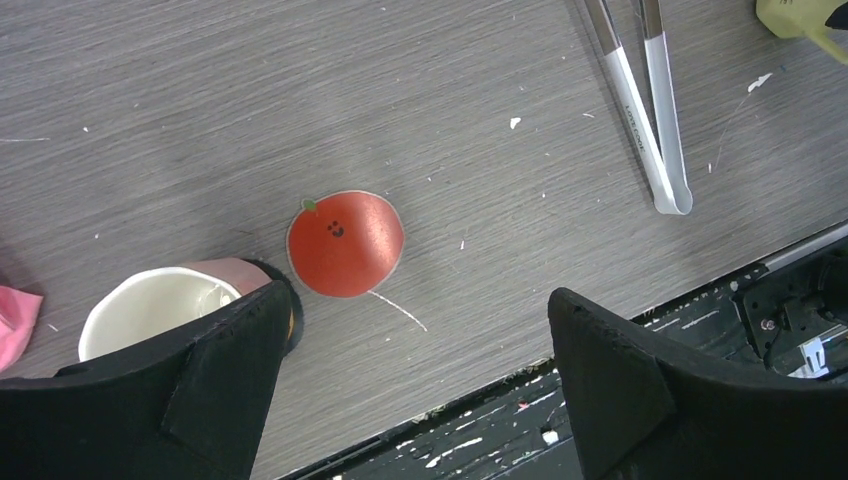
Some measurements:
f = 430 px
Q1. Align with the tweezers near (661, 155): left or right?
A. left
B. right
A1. B

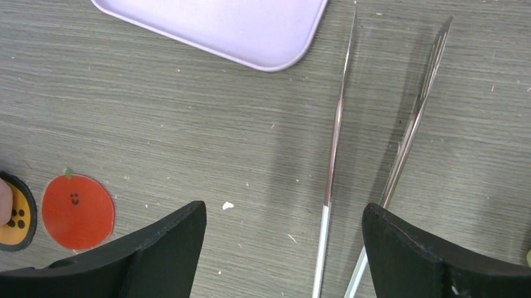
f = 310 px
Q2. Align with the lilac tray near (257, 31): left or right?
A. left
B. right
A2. A

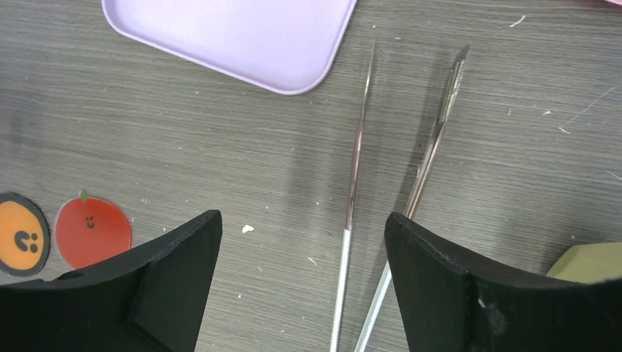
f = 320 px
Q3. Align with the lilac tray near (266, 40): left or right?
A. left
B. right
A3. A

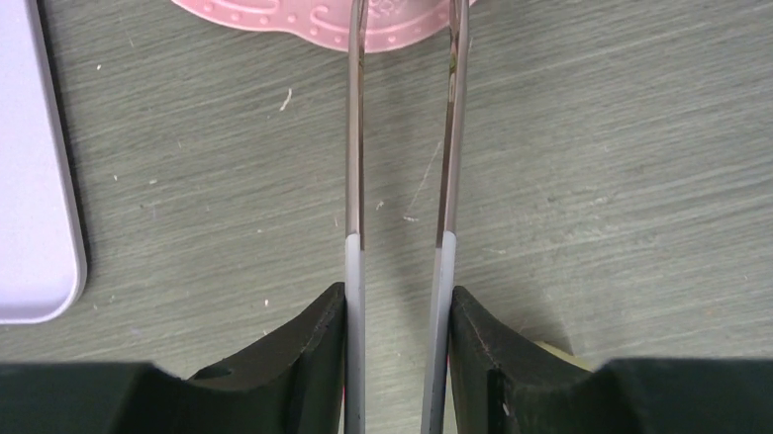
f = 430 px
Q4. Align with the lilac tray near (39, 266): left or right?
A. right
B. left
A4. B

